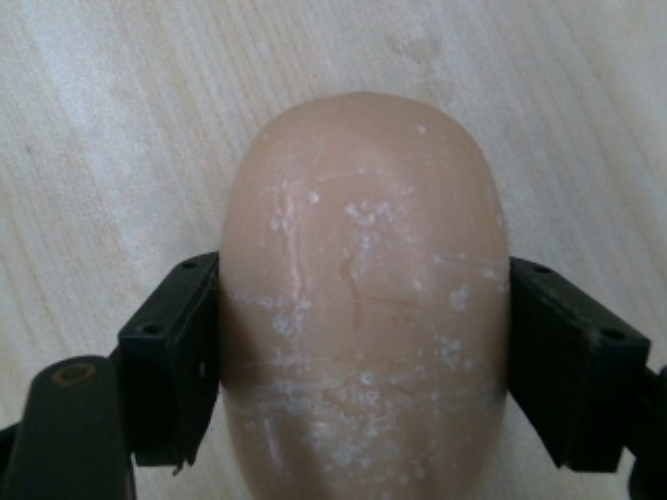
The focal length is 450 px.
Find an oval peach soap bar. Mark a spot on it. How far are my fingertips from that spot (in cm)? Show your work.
Where the fingertips would meet: pixel (349, 284), depth: about 11.2 cm
Oval peach soap bar: pixel (365, 248), depth: about 6.8 cm
Ahead = object depth - fingertip depth = 6.8 - 11.2 = -4.4 cm
Right of the fingertips: about -0.1 cm
Down from the fingertips: about -0.9 cm
Distance = sqrt(ahead^2 + right^2 + down^2) = sqrt((-4.4)^2 + (-0.1)^2 + (-0.9)^2) = 4.5 cm
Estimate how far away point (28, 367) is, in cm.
10.7
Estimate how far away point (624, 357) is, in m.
0.063
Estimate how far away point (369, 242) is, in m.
0.068
